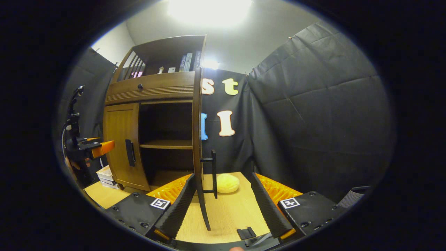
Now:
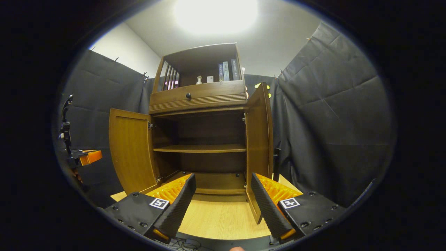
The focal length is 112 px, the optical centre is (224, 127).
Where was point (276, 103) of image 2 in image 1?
[242, 100]
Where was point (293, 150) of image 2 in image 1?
[256, 149]
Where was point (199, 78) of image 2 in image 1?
[161, 69]
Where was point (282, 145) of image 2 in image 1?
[245, 144]
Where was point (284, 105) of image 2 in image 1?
[250, 103]
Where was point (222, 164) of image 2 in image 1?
[177, 161]
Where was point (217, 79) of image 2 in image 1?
[177, 70]
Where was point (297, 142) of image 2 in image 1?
[259, 141]
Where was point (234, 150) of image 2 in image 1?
[179, 147]
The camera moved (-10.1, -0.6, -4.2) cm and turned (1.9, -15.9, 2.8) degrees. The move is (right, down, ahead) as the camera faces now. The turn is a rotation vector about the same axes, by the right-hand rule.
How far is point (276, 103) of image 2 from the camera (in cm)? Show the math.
Match in image 1: (242, 100)
Lens distortion: too large to triangulate
Depth ≈ 128.8 cm
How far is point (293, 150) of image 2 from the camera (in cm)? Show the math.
Match in image 1: (256, 149)
Lens distortion: too large to triangulate
Depth ≈ 94.4 cm
